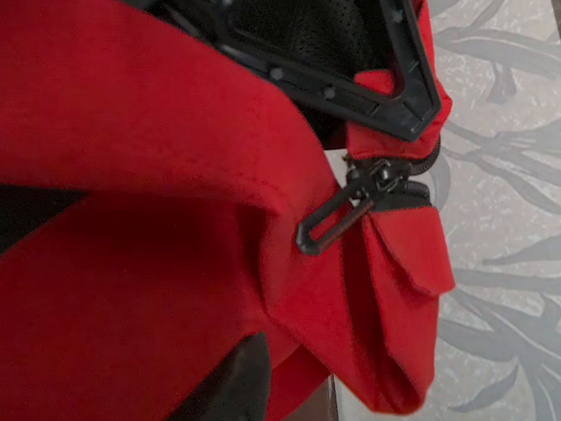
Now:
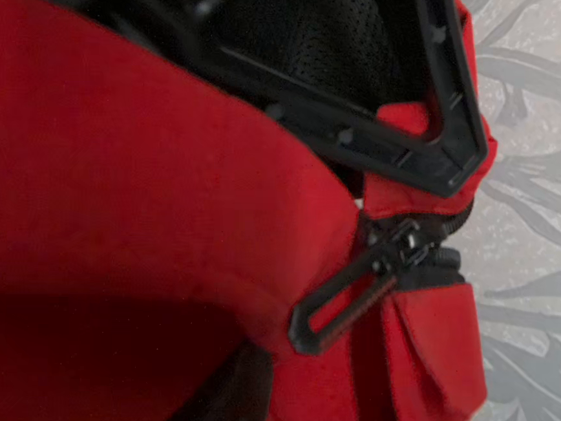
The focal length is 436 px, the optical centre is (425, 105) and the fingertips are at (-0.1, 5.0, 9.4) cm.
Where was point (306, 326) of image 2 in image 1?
[308, 237]
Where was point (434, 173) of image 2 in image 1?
[400, 123]
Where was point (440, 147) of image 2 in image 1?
[403, 102]
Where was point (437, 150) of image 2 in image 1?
[400, 104]
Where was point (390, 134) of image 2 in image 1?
[364, 92]
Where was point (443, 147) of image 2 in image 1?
[405, 102]
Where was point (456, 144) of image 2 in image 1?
[416, 100]
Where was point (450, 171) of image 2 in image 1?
[412, 120]
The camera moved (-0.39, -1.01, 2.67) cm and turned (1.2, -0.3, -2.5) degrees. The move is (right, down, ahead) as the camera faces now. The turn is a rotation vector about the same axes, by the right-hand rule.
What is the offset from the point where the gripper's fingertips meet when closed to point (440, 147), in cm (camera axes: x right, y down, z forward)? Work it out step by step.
Match in image 1: (403, 102)
Lens distortion: small, but non-square pixels can throw off triangulation
Depth by eye ≈ 9.8 cm
Right of the camera = (x - centre x) × depth / focal length = (440 - 425) × 9.8 / 436 = 0.3 cm
Down from the camera = (y - centre y) × depth / focal length = (147 - 105) × 9.8 / 436 = 0.9 cm
Offset = (right, down, depth) - fingertips = (0.3, 0.9, 9.8) - (-0.1, 5.0, 9.4) = (0.4, -4.1, 0.4) cm
Between the fingers? no
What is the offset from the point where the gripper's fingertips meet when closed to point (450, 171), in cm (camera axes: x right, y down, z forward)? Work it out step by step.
Match in image 1: (412, 120)
Lens distortion: small, but non-square pixels can throw off triangulation
Depth by eye ≈ 10.1 cm
Right of the camera = (x - centre x) × depth / focal length = (450 - 425) × 10.1 / 436 = 0.6 cm
Down from the camera = (y - centre y) × depth / focal length = (171 - 105) × 10.1 / 436 = 1.5 cm
Offset = (right, down, depth) - fingertips = (0.6, 1.5, 10.1) - (-0.1, 5.0, 9.4) = (0.7, -3.5, 0.7) cm
Between the fingers? no
